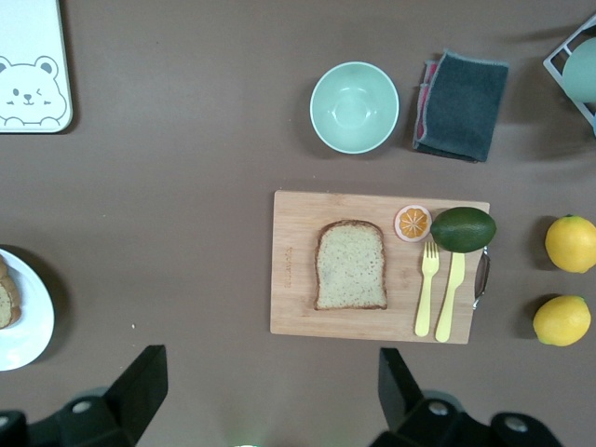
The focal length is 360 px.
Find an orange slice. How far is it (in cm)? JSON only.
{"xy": [413, 219], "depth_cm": 55.0}
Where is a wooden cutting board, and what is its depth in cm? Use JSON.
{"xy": [301, 213], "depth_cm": 56.0}
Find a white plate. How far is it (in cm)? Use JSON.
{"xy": [25, 339], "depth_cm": 61.8}
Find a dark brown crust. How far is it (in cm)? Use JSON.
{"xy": [346, 223], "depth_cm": 54.9}
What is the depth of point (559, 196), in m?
0.551
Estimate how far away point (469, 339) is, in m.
0.605
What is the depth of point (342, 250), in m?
0.551
